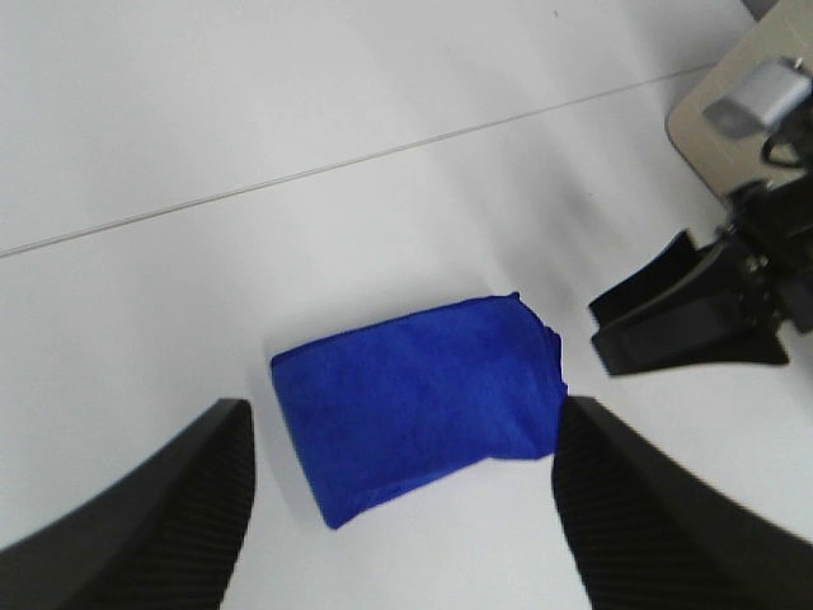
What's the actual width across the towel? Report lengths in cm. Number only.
9.8
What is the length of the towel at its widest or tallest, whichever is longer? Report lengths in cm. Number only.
18.1
